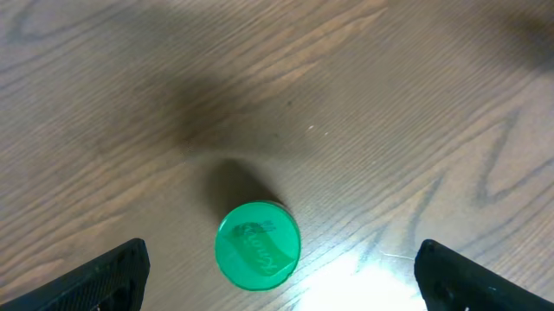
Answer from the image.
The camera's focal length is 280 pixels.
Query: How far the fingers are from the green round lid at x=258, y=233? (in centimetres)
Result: 11.7
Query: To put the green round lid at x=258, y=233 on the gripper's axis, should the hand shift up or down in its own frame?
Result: down
